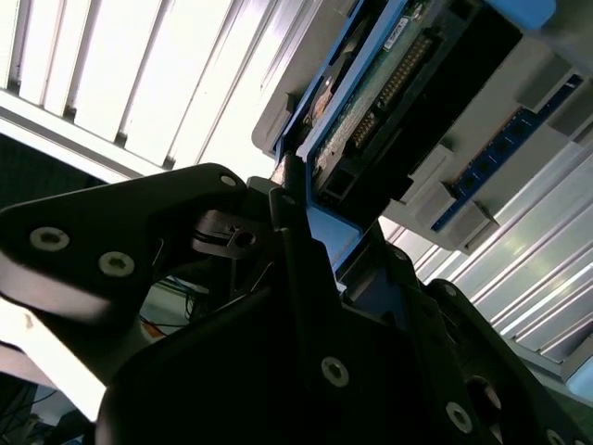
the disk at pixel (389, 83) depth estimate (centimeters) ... 11
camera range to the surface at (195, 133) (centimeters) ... 28
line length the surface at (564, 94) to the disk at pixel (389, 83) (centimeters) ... 18
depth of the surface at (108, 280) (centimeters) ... 7
